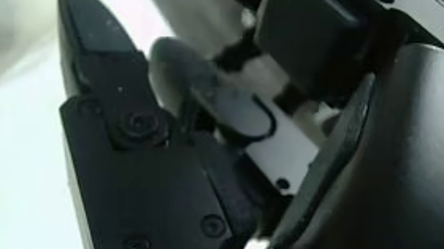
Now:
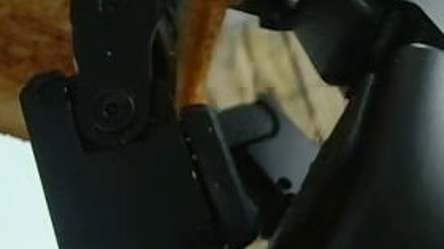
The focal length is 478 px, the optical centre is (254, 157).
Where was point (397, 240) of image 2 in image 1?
on the gripper
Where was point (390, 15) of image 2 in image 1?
on the gripper
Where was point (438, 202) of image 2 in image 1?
on the gripper
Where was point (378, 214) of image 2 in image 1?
on the gripper
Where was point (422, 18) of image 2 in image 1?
on the gripper
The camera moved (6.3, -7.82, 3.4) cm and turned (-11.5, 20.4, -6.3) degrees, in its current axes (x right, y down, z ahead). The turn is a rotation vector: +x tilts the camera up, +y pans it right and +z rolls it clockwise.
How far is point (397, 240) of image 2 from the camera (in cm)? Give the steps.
In image 1: it moves with the camera, so can't triangulate
Depth ≈ 5.9 cm
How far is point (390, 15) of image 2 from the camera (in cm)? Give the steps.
In image 1: it moves with the camera, so can't triangulate
Depth ≈ 9.3 cm
